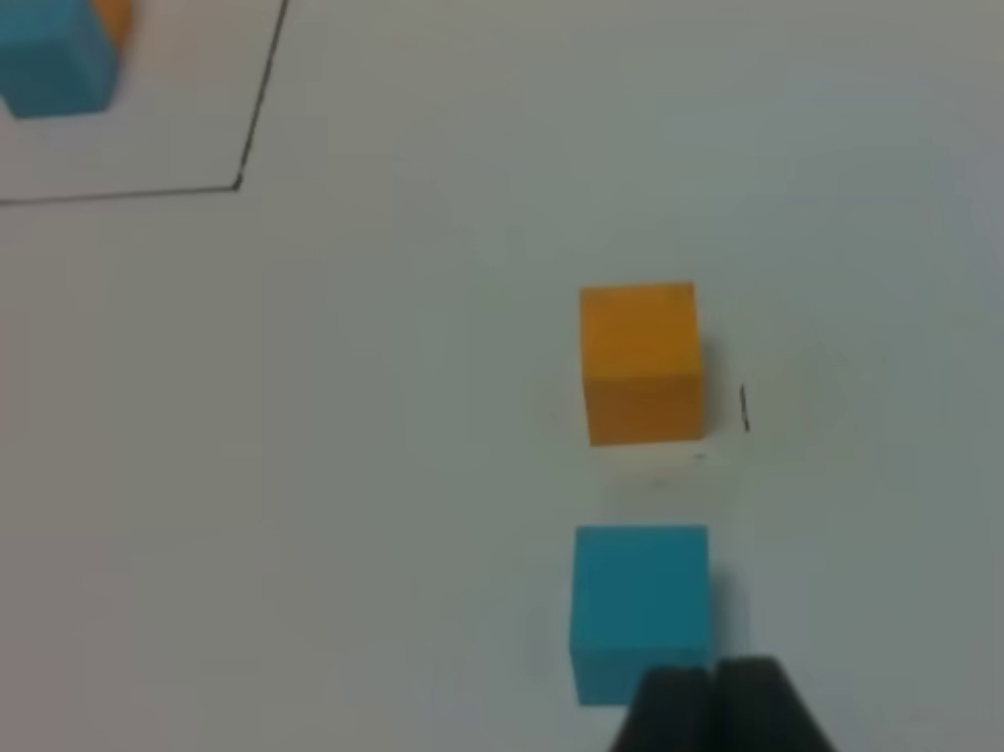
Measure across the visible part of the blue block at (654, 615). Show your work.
True span ≈ 4.0 cm
Edges: (572, 615), (709, 615)
Span in pixels = 709 - 572 = 137 px
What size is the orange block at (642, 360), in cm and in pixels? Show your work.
True span ≈ 5.4 cm
Edges: (638, 285), (647, 440)
Span in pixels = √((647 - 638)² + (440 - 285)²) = 155 px
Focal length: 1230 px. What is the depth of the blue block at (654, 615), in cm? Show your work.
Depth = focal length × true span / span in pixels = 1230 × 4.0 / 137 = 35.9 cm
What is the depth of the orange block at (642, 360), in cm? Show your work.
Depth = focal length × true span / span in pixels = 1230 × 5.4 / 155 = 42.9 cm
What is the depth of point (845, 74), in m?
0.548
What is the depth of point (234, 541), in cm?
41.2
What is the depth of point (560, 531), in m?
0.410
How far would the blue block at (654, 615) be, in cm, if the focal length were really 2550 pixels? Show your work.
Depth = focal length × true span / span in pixels = 2550 × 4.0 / 137 = 74.5 cm
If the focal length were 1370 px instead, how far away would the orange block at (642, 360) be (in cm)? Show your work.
Depth = focal length × true span / span in pixels = 1370 × 5.4 / 155 = 47.7 cm
